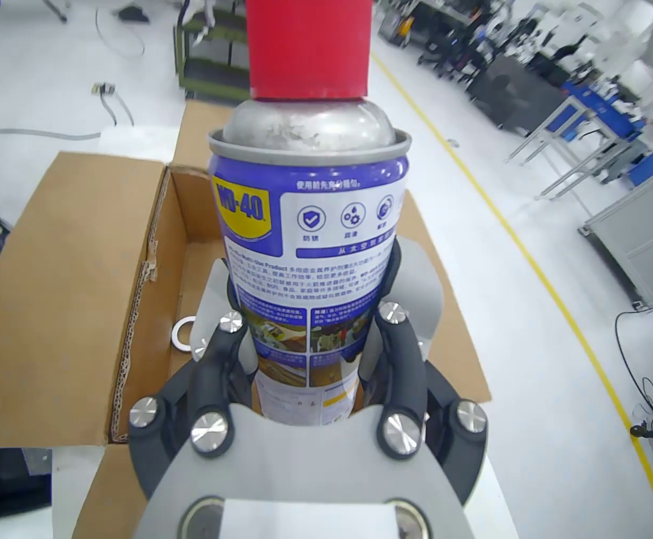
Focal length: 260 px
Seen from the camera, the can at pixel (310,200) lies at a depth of 61 mm.
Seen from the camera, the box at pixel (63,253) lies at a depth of 217 mm.
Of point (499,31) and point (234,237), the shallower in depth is point (234,237).
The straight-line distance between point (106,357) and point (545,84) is 4363 mm.
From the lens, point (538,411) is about 1257 mm away.
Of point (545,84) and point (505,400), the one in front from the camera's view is point (505,400).
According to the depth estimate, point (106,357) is 197 mm from the camera.
